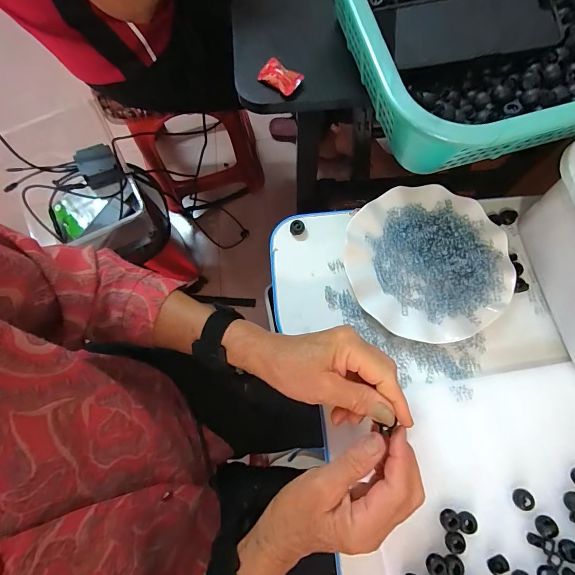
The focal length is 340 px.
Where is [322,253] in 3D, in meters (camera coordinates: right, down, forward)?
(0.043, -0.041, 0.416)

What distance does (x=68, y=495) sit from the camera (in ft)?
0.841

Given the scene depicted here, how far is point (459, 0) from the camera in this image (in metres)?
0.319

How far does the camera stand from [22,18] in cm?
53.6

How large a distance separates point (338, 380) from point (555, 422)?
10.17 inches

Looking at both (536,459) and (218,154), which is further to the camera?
(218,154)

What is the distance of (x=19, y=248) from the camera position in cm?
27.8

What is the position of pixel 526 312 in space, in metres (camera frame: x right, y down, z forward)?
(0.275, 0.029, 0.390)

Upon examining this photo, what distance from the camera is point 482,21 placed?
1.001 feet

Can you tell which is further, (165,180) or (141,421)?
(165,180)

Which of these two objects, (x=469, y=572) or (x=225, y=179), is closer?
(x=469, y=572)

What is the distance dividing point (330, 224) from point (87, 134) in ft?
2.139

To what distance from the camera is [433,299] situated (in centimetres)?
38.9

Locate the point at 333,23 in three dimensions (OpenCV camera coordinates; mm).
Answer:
(51, -295, 375)

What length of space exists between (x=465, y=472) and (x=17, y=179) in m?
0.975

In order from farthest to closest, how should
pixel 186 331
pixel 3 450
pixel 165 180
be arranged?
pixel 165 180 > pixel 186 331 > pixel 3 450

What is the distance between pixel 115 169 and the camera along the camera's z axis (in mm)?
770

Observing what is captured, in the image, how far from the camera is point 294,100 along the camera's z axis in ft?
1.170

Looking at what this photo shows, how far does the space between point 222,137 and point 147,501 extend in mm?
1180

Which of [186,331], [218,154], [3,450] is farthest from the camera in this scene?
[218,154]

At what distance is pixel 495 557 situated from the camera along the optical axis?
12.58 inches

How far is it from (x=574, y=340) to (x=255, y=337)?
34.3 centimetres

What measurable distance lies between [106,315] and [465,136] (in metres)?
0.343
